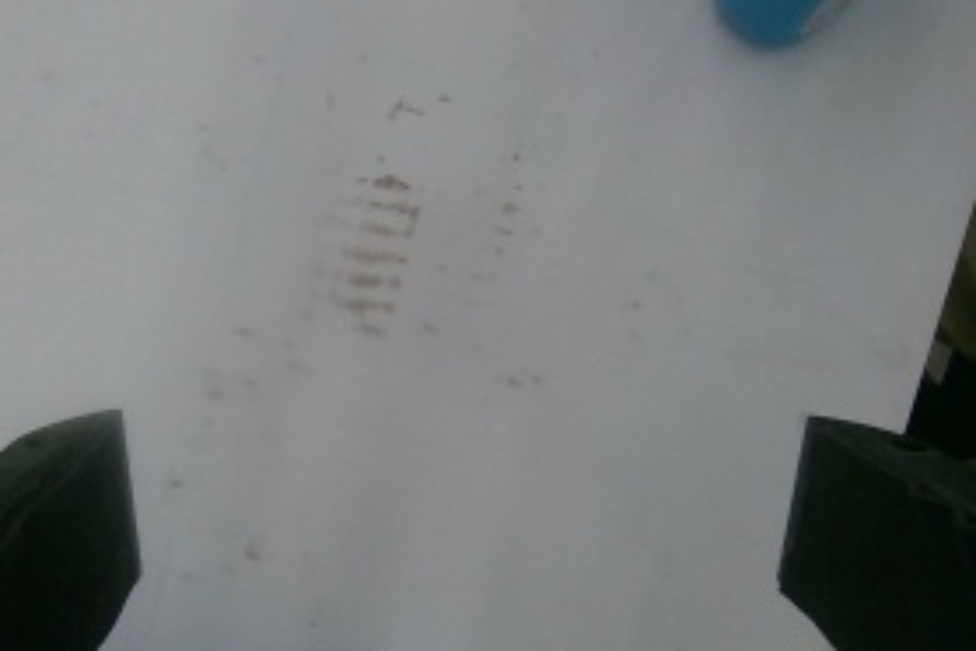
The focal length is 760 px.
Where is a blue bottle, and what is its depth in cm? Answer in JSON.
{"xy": [774, 8], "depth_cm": 29.4}
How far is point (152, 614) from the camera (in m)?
0.361
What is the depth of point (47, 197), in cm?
36.3
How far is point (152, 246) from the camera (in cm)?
35.7
